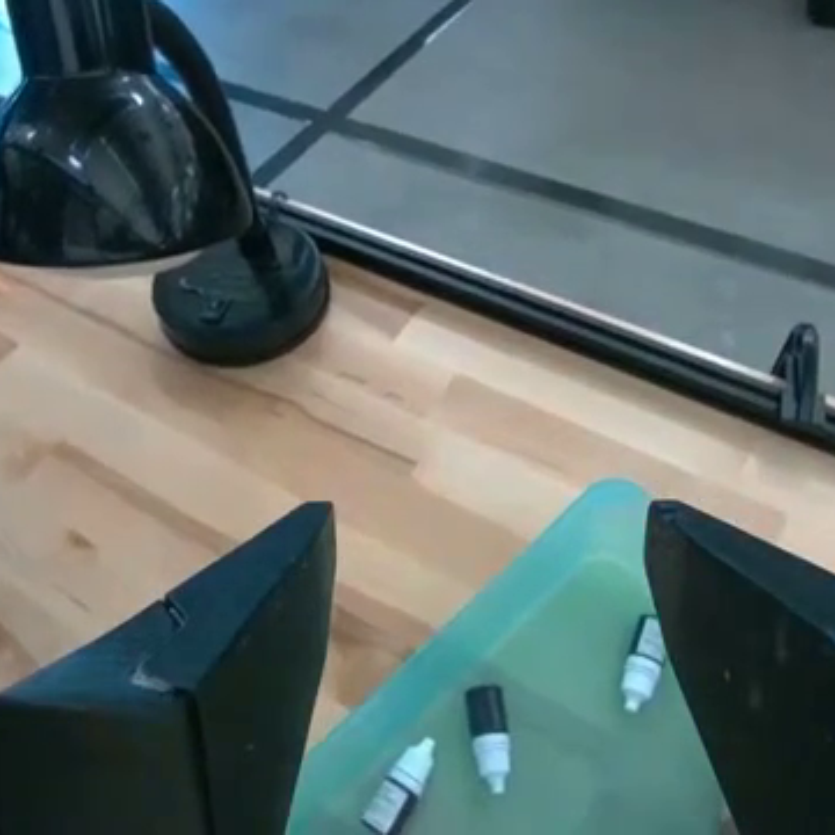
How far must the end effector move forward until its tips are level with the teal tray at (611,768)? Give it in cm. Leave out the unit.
18.7
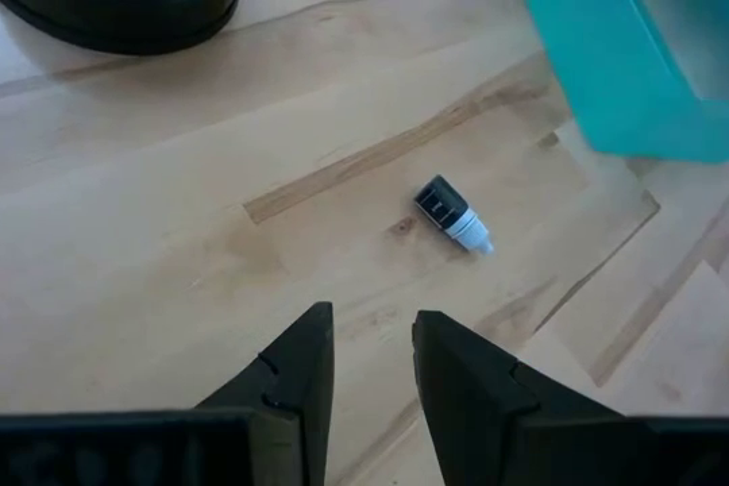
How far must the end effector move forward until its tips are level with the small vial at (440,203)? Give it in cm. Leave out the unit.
12.1
